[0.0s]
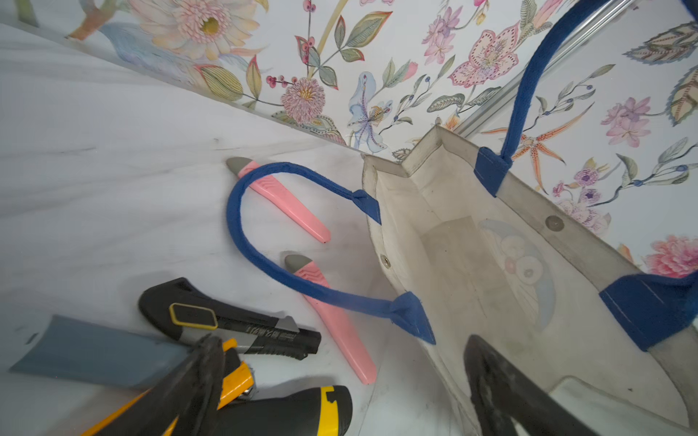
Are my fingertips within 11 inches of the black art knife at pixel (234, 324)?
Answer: yep
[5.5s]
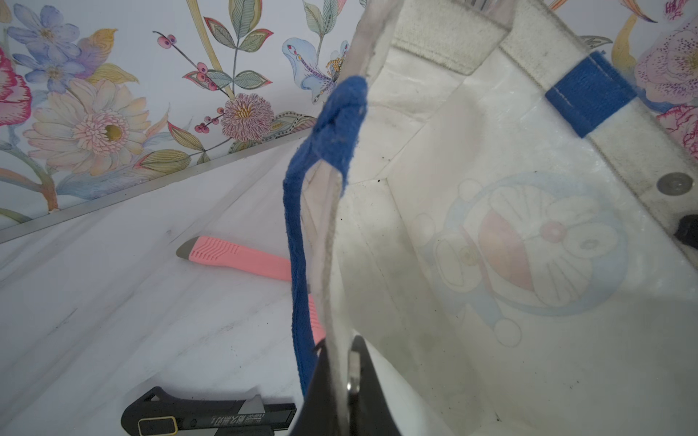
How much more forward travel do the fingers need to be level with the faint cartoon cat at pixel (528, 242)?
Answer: Around 4.8 inches to go.
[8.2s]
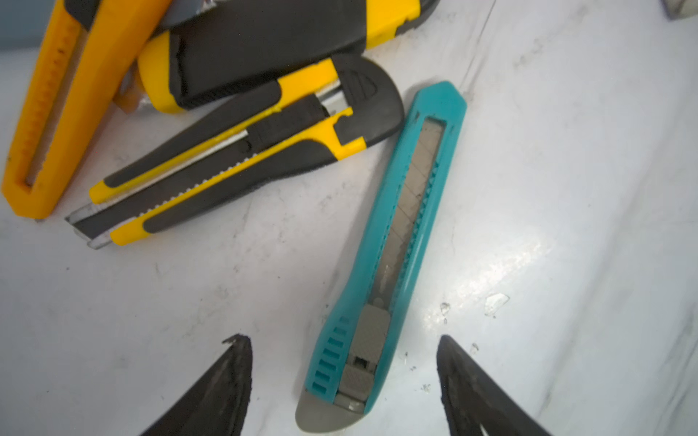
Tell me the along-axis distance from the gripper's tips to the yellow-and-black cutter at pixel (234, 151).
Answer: 1.7 inches.
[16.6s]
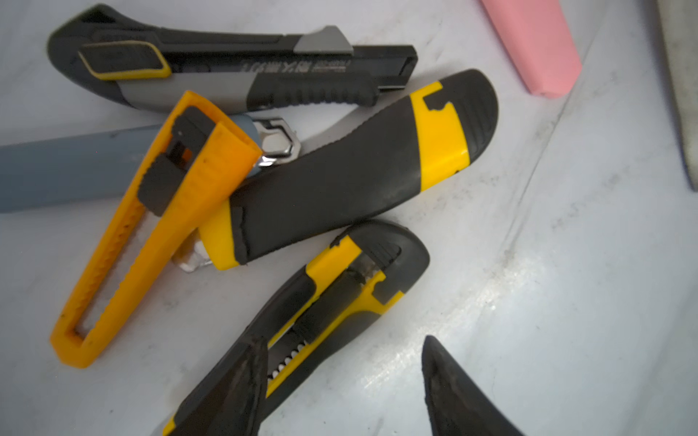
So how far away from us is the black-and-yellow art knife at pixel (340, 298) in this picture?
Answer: About 4.2 inches.
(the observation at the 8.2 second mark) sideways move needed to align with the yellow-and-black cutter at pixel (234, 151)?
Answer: Probably 1.9 inches left.
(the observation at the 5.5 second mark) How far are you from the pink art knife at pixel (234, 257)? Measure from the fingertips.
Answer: About 10.4 inches from the pink art knife at pixel (234, 257).
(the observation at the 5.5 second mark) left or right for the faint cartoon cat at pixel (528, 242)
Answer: Looks like right.
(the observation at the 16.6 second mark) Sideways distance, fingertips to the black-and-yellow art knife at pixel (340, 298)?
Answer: I'd say 0.1 inches left.
